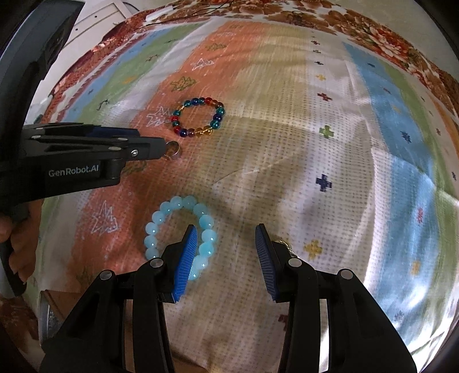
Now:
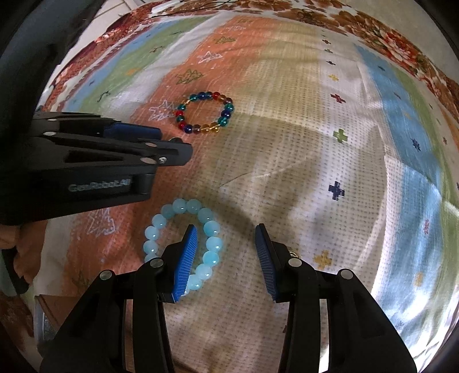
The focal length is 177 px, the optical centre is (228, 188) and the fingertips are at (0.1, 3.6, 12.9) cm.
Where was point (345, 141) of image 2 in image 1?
[332, 136]
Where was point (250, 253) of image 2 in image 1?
[242, 244]
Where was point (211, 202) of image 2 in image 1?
[205, 198]
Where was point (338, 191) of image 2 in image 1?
[325, 183]
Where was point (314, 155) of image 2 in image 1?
[300, 150]
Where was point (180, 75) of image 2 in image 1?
[175, 82]
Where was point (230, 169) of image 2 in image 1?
[222, 167]
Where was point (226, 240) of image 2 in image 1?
[219, 232]
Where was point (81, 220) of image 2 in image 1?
[86, 220]
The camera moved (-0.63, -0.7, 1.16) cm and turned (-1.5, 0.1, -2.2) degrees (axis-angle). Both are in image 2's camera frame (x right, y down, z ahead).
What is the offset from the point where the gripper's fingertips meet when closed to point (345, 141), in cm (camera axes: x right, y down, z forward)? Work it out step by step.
In image 1: (332, 136)
Lens distortion: too large to triangulate
Estimated depth ≈ 13.9 cm
Right of the camera ≈ 11.3 cm
Down from the camera ≈ -4.5 cm
Offset = (right, down, depth) - fingertips = (11.3, -4.5, 13.9) - (0.1, 3.6, 12.9) = (11.2, -8.1, 1.0) cm
Would the fingertips close on that exact spot? no
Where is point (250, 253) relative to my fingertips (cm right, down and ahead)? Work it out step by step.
In image 1: (242, 244)
Lens distortion: too large to triangulate
Estimated depth ≈ 11.8 cm
Right of the camera ≈ 1.5 cm
Down from the camera ≈ 4.6 cm
Offset = (right, down, depth) - fingertips = (1.5, 4.6, 11.8) - (0.1, 3.6, 12.9) = (1.4, 1.0, -1.1) cm
Would the fingertips close on that exact spot? yes
